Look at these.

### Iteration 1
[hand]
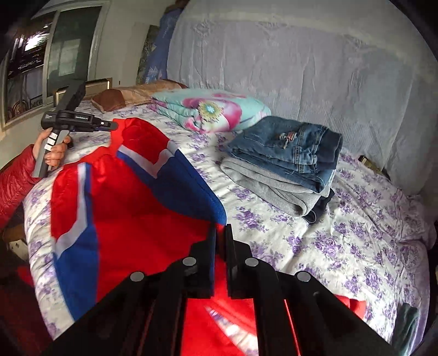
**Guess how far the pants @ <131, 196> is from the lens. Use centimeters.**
I'd say 25.3 cm.


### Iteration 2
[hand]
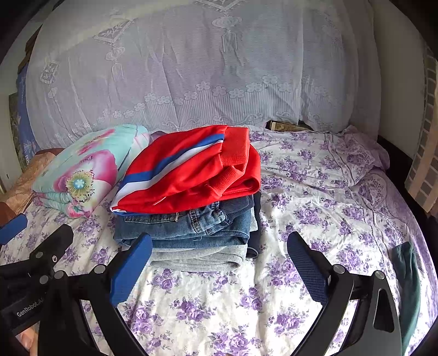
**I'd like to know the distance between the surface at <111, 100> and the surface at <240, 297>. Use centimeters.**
Best guess: 79.2 cm.

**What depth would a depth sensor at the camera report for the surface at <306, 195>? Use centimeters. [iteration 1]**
31.9 cm from the camera.

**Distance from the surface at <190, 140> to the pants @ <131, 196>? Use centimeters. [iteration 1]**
They're about 28.3 cm apart.

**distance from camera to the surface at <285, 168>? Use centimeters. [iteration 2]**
Looks like 46.2 cm.

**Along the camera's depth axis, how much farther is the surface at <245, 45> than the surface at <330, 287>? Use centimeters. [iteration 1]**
Roughly 45.0 cm farther from the camera.

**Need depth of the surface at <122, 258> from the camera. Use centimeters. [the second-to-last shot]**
The depth is 17.6 cm.

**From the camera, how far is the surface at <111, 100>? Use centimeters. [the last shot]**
The camera is 53.1 cm from the surface at <111, 100>.

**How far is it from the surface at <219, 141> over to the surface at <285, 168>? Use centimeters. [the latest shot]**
Close to 29.5 cm.

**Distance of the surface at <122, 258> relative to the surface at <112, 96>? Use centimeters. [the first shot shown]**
Somewhere around 83.8 cm.

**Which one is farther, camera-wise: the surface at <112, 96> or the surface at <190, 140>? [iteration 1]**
The surface at <112, 96> is more distant.

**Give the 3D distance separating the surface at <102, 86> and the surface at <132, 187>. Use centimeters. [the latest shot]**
I get 59.8 cm.

